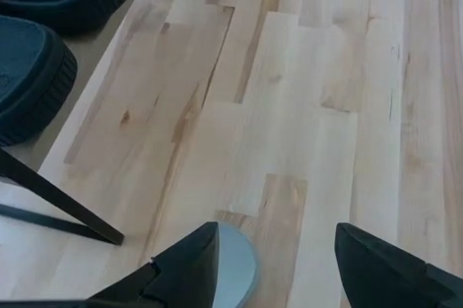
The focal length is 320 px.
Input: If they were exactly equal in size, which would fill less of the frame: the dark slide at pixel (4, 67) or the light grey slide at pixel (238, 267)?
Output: the light grey slide
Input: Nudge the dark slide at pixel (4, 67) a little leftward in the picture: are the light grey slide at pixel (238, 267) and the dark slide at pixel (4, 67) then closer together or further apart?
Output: further apart
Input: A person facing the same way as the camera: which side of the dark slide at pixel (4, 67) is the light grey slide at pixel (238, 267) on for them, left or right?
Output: right
